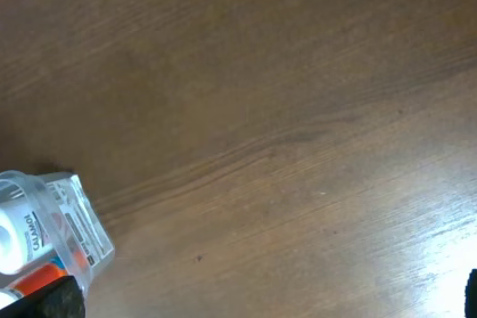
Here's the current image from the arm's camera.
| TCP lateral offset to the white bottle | left by 8.4 inches |
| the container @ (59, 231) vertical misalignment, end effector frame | down by 4.7 inches |
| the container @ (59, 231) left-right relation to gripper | left |
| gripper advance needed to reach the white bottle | 7.1 inches |
